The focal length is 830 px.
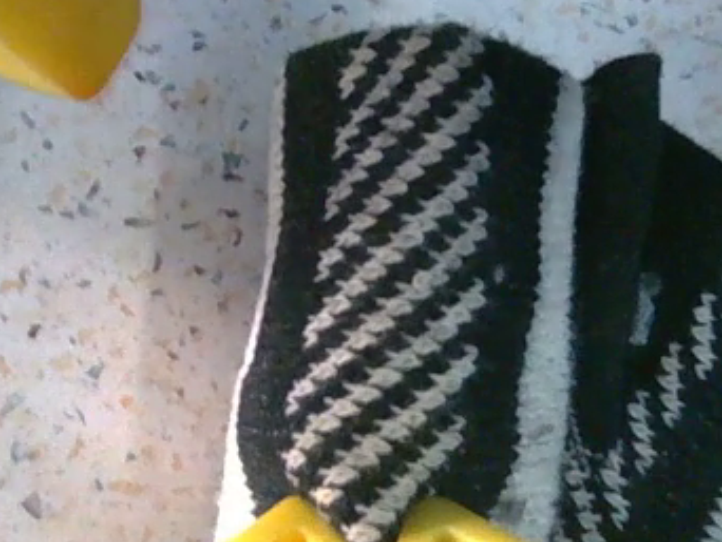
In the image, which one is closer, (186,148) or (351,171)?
(351,171)

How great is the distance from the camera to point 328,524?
0.09m

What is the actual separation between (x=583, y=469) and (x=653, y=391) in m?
0.02

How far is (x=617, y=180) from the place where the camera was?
0.382 ft

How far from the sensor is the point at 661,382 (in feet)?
0.38

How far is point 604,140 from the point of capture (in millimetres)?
116

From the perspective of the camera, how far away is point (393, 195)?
0.318 feet

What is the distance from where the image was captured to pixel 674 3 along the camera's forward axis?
151 mm

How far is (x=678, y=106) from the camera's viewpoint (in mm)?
144

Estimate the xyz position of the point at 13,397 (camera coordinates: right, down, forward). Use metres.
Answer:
(-0.052, 0.019, 0.123)

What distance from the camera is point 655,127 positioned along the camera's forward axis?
0.12 meters

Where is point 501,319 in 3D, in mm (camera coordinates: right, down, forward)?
(16, 6, 96)

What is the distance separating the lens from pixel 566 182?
0.11m

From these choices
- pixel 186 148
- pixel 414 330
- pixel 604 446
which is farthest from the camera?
pixel 186 148

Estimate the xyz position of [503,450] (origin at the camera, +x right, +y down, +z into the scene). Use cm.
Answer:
(1.6, 2.1, 9.5)

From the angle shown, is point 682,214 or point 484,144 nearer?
point 484,144

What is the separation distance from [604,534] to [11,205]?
10.2 cm

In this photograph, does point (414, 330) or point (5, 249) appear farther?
point (5, 249)

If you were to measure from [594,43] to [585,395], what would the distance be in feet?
0.22

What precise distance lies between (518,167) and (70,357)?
72 mm

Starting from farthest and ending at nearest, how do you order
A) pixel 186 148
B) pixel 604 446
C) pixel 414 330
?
pixel 186 148 > pixel 604 446 > pixel 414 330

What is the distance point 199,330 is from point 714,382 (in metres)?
0.08

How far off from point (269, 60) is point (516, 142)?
57 mm
